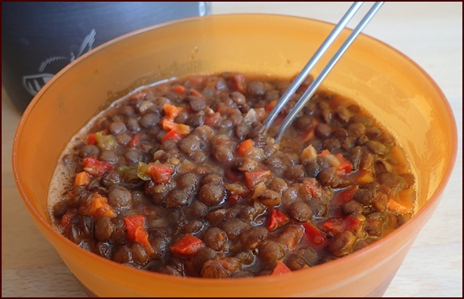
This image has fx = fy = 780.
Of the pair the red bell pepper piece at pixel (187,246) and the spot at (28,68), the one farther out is the spot at (28,68).
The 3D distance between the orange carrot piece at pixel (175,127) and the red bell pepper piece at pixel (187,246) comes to 6.8 centimeters.
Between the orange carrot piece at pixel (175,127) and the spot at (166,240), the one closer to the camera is the spot at (166,240).
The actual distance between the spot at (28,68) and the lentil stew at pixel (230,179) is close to 11.2 centimeters.
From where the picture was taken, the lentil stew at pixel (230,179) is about 27.8 centimeters away.
